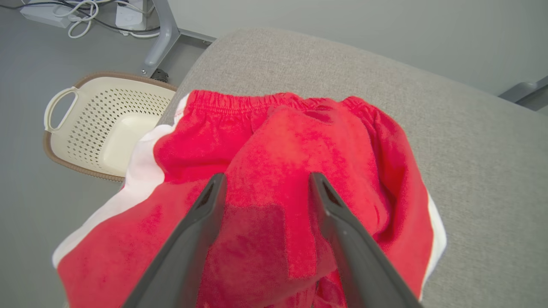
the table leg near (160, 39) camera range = 0.628 metres
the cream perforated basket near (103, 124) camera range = 0.508 metres
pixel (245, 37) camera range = 0.297 metres
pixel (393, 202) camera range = 0.128 metres
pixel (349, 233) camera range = 0.068 metres
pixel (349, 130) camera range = 0.144 metres
